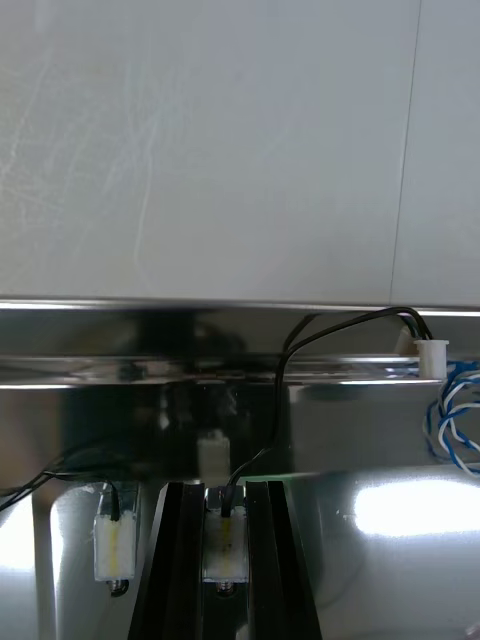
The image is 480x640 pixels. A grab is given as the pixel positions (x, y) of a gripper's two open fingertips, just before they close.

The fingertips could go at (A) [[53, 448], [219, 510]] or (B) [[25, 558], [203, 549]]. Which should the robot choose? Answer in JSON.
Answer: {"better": "B", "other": "slips"}

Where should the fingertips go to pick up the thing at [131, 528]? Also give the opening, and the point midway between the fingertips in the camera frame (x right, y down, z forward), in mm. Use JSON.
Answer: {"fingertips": [[59, 530], [175, 519]], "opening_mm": 33, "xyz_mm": [-33, 63, 115]}

